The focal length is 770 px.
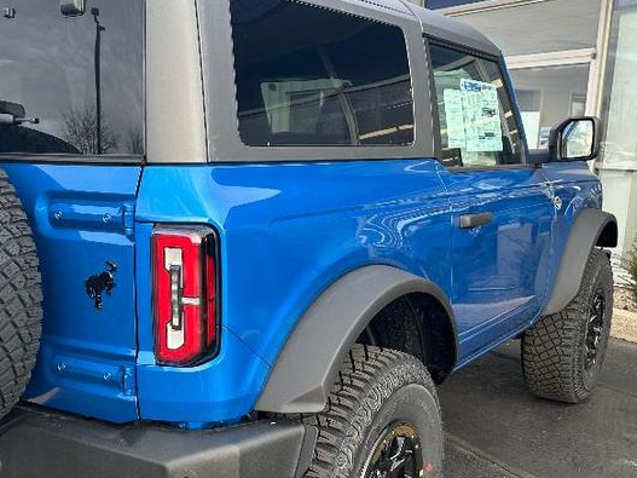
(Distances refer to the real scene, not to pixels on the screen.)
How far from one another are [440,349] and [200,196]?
144 cm

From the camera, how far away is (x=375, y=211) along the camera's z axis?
2405mm

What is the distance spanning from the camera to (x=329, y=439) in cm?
206

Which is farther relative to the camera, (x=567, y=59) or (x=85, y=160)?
(x=567, y=59)

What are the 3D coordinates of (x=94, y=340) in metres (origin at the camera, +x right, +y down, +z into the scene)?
(-0.57, 0.26, 1.90)

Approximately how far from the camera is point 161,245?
1.79 meters

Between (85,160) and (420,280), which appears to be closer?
(85,160)

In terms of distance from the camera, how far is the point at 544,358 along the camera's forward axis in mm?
4242

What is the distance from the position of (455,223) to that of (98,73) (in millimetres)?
1447

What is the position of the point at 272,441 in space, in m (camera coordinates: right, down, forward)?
(-0.12, 0.51, 1.90)

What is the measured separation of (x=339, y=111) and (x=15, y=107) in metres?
0.96

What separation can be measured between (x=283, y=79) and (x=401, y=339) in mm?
1087

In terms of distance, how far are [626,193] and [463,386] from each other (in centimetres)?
456

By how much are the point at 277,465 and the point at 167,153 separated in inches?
32.6

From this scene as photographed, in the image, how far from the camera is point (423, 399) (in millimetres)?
2439

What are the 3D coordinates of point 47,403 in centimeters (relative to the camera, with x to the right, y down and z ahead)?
(-73, 44, 200)

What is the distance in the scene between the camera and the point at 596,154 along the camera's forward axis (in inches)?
161

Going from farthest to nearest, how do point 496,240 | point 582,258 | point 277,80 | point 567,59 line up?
point 567,59
point 582,258
point 496,240
point 277,80

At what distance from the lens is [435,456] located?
2.54m

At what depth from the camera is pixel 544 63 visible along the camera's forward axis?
29.1 ft

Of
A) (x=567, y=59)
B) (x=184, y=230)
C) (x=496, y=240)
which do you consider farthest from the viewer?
(x=567, y=59)

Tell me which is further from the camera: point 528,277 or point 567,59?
point 567,59

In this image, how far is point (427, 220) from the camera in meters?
2.70
